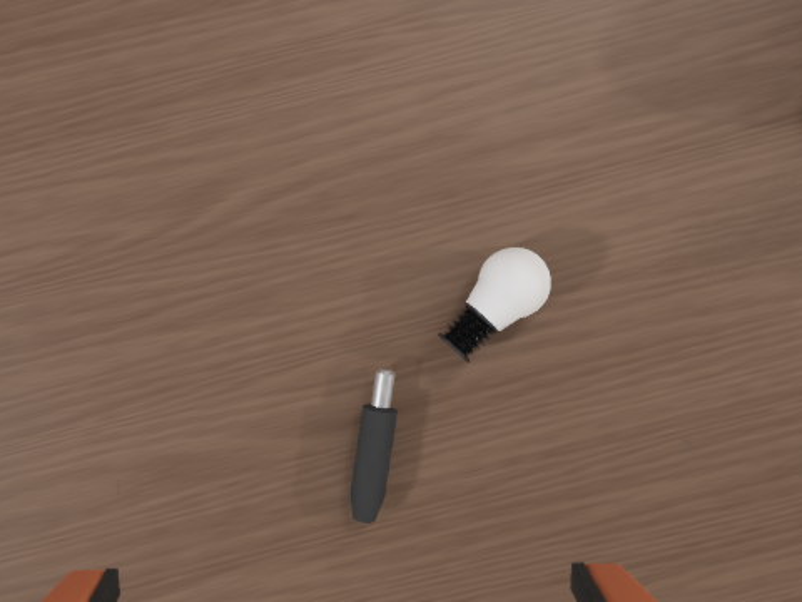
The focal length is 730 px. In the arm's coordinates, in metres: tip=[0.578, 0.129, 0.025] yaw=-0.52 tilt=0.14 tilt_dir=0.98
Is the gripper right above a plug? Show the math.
Plug: at (373, 450)
Going straight down, the gripper lands at: (339, 420)
Error right in the picture ≈ 0.009 m
Error up in the picture ≈ -0.005 m
Picture right, in the arm's axes = (cos(yaw), sin(yaw)) = (cos(-0.52), sin(-0.52)) = (0.868, -0.497)
Picture up, in the arm's axes = (-sin(yaw), cos(yaw)) = (0.497, 0.868)
Move = error right × picture right + error up × picture up = 0.009 × (0.868, -0.497) + (-0.005) × (0.497, 0.868) = (0.005, -0.009) m
New position = tip + move = (0.578, 0.129) + (0.005, -0.009) = (0.583, 0.120) m
Length of the move = √(0.005² + (-0.009)²) = 0.010 m
Lined up (within 0.02 m)? 0.010 < 0.02, so yes
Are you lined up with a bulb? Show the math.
Bulb: at (500, 298)
Going straight down, the gripper lands at: (339, 420)
Error right in the picture ≈ 0.042 m
Error up in the picture ≈ 0.037 m
Picture right, in the arm's axes = (cos(yaw), sin(yaw)) = (cos(-0.52), sin(-0.52)) = (0.868, -0.497)
Picture up, in the arm's axes = (-sin(yaw), cos(yaw)) = (0.497, 0.868)
Move = error right × picture right + error up × picture up = 0.042 × (0.868, -0.497) + 0.037 × (0.497, 0.868) = (0.055, 0.011) m
New position = tip + move = (0.578, 0.129) + (0.055, 0.011) = (0.633, 0.140) m
Length of the move = √(0.055² + 0.011²) = 0.056 m
Lined up (within 0.02 m)? 0.056 ≥ 0.02, so no
